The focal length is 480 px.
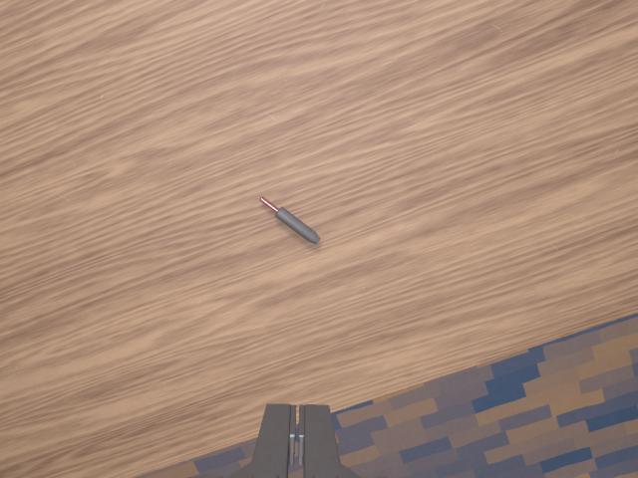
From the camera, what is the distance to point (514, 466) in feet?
3.942

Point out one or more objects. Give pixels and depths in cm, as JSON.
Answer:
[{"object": "plug", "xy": [293, 222], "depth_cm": 39.5}]

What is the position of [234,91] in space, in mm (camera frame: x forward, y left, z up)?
(377, 66, 116)

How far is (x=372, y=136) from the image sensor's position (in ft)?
1.269

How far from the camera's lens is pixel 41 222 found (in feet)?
1.330

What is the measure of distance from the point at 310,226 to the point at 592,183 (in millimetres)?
236

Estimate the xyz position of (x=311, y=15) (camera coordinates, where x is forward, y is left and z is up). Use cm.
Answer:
(36.3, 0.6, 16.9)

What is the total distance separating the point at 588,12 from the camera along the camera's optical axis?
0.363 meters

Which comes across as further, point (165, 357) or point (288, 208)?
point (165, 357)

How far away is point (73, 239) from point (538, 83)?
0.402 meters

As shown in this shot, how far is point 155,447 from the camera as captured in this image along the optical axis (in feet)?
1.526

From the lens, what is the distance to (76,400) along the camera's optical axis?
0.451m

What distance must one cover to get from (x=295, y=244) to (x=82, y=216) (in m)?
0.181

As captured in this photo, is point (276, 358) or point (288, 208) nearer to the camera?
point (288, 208)

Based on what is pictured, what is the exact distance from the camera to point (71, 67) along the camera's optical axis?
37.3cm

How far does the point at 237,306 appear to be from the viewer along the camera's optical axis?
42.6 centimetres

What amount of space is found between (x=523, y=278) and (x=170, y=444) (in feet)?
1.196

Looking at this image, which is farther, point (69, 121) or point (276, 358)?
point (276, 358)
